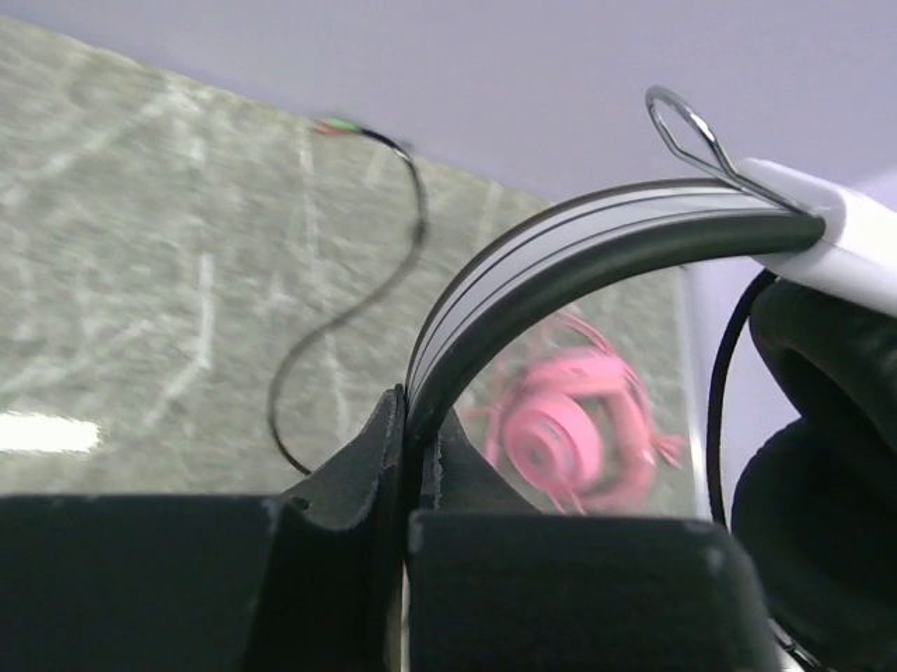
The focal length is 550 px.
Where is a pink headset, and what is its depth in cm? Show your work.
Location: (547, 433)
Edge pixels: (523, 476), (630, 369)
Size in pixels = sqrt((630 - 523)^2 + (476 - 369)^2) = 151 px
True size: about 15.9 cm
Distance from the camera = focal length * true size / size in pixels = 550 * 15.9 / 151 = 57.9 cm
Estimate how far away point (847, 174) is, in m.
0.665
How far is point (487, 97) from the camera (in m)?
0.540
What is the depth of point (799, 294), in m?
0.129
